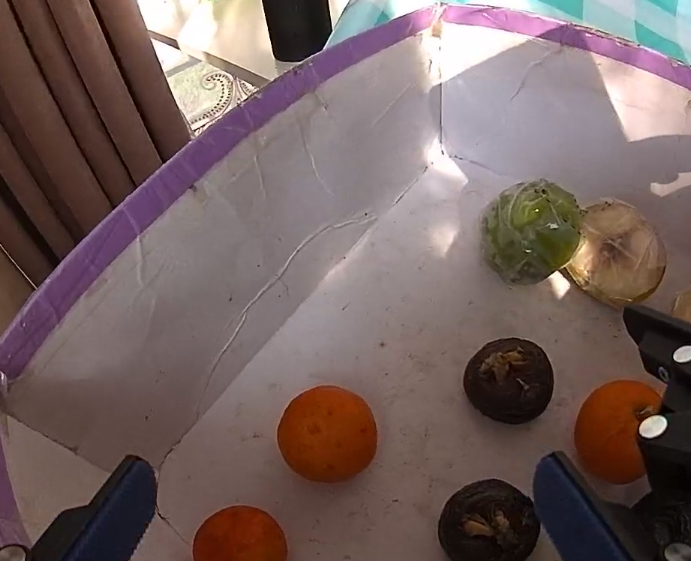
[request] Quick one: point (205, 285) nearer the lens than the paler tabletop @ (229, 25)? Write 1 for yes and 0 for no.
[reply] 1
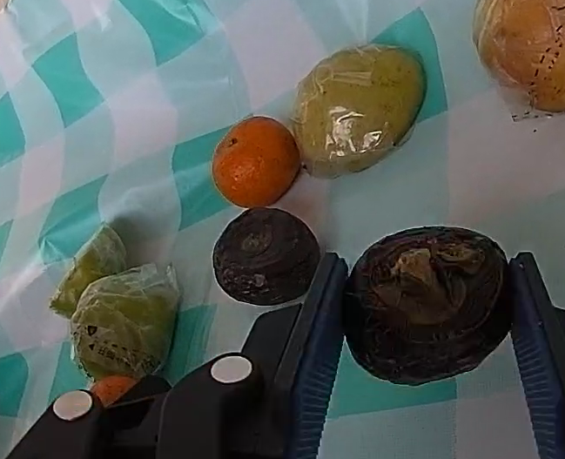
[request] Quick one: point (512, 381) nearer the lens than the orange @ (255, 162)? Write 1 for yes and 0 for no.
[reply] 1
